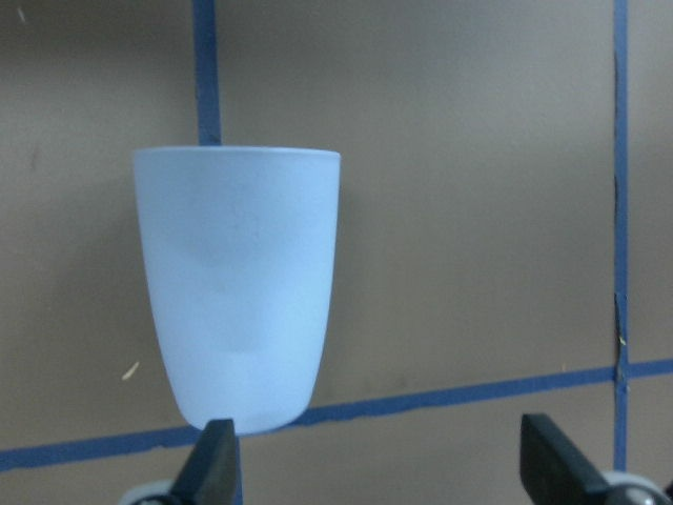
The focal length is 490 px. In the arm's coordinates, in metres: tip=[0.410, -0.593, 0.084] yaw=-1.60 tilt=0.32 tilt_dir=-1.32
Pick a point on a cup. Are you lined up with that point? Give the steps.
Cup: pixel (237, 220)
Where the gripper would land: (309, 367)
Offset right in the picture ≈ -0.041 m
Offset up in the picture ≈ 0.070 m
Picture right, in the arm's axes = (cos(yaw), sin(yaw)) = (cos(-1.60), sin(-1.60)) = (-0.029, -1.000)
Picture up, in the arm's axes = (-sin(yaw), cos(yaw)) = (1.000, -0.029)
Move = offset right × picture right + offset up × picture up = -0.041 × (-0.029, -1.000) + 0.070 × (1.000, -0.029) = (0.071, 0.039) m
New position = tip + move = (0.410, -0.593) + (0.071, 0.039) = (0.481, -0.554) m
Distance to move = √(0.071² + 0.039²) = 0.081 m
Lined up (within 0.02 m)? 0.081 ≥ 0.02, so no
